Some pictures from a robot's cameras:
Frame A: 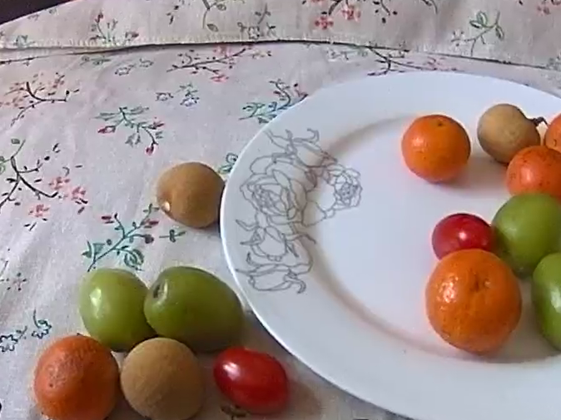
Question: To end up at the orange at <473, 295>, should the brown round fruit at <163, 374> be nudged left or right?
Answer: Right

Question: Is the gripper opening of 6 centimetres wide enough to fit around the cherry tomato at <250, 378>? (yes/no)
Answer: Yes

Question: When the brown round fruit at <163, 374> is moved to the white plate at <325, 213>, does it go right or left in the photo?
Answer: Right

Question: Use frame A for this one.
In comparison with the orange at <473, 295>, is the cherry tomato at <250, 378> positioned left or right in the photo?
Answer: Left

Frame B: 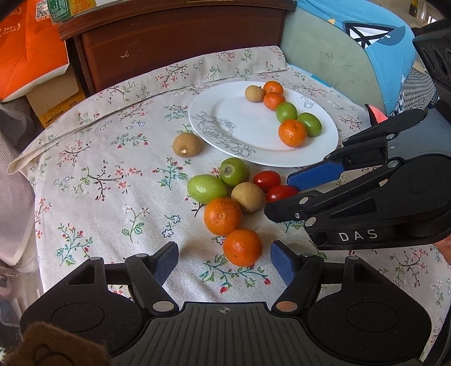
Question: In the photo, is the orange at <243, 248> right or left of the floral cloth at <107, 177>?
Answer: Right

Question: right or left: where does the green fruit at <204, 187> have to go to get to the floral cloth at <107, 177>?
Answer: Left

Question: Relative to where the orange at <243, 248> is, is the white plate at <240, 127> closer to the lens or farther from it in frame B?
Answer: Farther

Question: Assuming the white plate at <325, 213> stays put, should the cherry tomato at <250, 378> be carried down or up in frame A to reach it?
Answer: Up

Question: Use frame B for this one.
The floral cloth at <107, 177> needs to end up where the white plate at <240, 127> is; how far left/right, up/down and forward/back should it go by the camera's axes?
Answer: Right by 15.4 centimetres / up by 6.5 centimetres / forward by 4.5 centimetres

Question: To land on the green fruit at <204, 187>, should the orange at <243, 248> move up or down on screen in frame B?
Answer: Up

